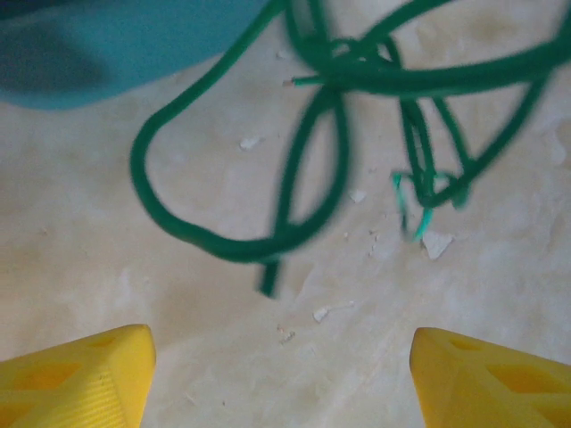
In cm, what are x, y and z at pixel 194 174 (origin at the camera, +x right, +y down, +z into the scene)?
(-3.6, -1.8, 15.1)

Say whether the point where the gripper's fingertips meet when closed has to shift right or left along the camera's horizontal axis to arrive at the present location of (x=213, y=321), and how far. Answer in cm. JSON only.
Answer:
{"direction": "left", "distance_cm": 2.7}

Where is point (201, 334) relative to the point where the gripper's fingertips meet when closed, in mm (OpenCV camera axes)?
(-32, 12, 44)

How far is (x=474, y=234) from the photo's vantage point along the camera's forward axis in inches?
6.53

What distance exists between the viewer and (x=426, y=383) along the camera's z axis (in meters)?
0.09

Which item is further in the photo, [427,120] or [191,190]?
[427,120]

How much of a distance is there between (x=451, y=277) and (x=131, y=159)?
151 mm

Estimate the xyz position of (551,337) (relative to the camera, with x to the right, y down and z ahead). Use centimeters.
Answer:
(12.6, 5.6, 16.1)

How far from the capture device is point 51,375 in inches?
2.86

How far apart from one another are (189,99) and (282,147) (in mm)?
47

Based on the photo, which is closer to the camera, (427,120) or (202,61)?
(202,61)

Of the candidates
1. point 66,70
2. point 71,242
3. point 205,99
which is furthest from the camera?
point 205,99

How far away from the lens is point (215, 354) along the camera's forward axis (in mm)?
137

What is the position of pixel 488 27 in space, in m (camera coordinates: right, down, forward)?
(0.118, -0.107, 0.195)

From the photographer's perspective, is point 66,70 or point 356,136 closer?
point 66,70

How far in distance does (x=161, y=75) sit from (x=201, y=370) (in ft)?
0.40

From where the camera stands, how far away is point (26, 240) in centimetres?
13.5

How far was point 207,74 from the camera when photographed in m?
0.16

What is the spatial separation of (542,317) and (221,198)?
0.16 m

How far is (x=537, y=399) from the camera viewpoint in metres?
0.06

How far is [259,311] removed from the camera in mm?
143

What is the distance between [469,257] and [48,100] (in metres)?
0.19

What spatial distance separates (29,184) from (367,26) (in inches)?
6.90

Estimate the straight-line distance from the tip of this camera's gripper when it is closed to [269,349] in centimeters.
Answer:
5.1

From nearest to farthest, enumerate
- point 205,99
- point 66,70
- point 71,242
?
point 66,70 < point 71,242 < point 205,99

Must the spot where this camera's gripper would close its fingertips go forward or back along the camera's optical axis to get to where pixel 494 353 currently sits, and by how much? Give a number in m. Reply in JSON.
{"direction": "back", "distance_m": 0.019}

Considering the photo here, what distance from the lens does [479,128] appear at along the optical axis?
0.18 meters
